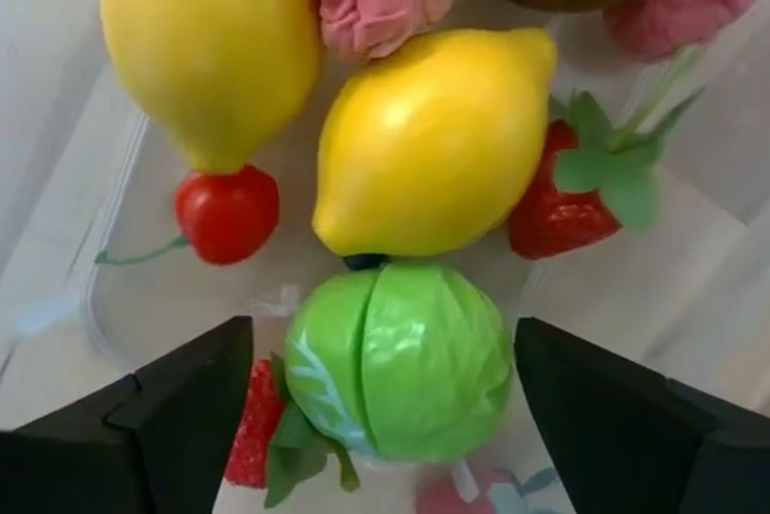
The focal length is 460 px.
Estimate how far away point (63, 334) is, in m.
0.136
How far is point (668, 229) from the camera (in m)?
0.132
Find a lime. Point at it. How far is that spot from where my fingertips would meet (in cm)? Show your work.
Where the fingertips would meet: at (395, 342), depth ~ 11.0 cm
Lime: at (397, 360), depth ~ 9.4 cm
Ahead = object depth - fingertip depth = 9.4 - 11.0 = -1.6 cm
Right of the fingertips ~ -0.1 cm
Down from the fingertips ~ 0.1 cm
Distance = sqrt(ahead**2 + right**2 + down**2) = sqrt((-1.6)**2 + (-0.1)**2 + 0.1**2) = 1.6 cm
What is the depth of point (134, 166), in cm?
12.3
